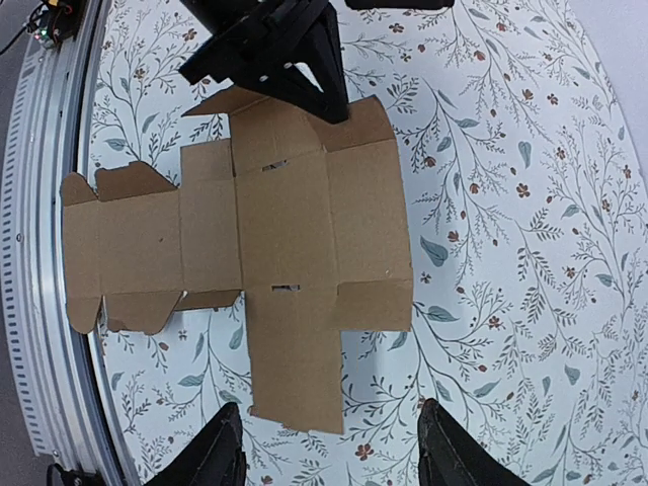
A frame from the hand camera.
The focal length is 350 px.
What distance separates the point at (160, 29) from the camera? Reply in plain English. Its depth is about 0.350 m.
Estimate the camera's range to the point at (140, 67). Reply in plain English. I'd say 0.343 m.
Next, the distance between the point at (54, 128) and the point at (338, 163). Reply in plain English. That's roughly 0.380 m.
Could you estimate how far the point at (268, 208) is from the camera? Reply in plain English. I'd estimate 0.293 m.
